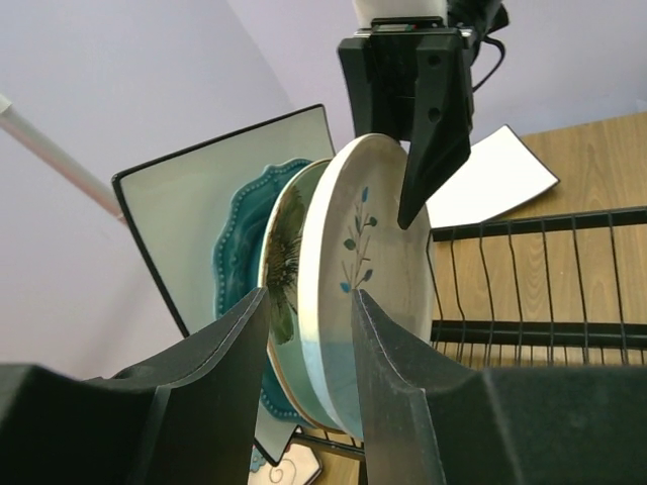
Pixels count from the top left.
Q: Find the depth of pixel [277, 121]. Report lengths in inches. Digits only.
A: 12.5
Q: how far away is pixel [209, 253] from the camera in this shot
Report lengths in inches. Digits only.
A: 9.7
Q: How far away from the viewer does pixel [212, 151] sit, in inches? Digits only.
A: 10.4
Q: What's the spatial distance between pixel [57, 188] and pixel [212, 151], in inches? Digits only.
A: 16.5
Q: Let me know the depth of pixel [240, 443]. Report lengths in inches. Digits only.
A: 3.9
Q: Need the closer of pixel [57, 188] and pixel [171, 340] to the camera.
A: pixel [57, 188]
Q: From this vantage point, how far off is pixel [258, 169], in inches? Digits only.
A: 11.5
